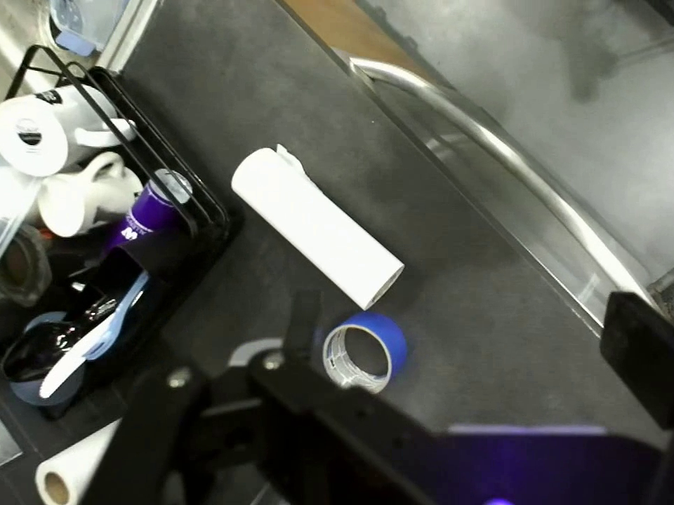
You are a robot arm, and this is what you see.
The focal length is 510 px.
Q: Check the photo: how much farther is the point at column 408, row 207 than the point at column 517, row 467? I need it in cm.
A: 48 centimeters.
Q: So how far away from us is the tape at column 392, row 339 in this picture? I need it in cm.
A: 57 centimeters.
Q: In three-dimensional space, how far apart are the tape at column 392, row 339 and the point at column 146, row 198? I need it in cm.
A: 32 centimeters.
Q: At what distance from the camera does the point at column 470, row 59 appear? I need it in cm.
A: 135 centimeters.
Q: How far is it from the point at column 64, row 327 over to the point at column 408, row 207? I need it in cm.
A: 39 centimeters.
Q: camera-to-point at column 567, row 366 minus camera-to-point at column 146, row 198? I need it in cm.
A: -9 centimeters.
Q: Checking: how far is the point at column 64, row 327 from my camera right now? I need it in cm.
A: 57 centimeters.
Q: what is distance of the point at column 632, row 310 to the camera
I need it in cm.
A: 14 centimeters.
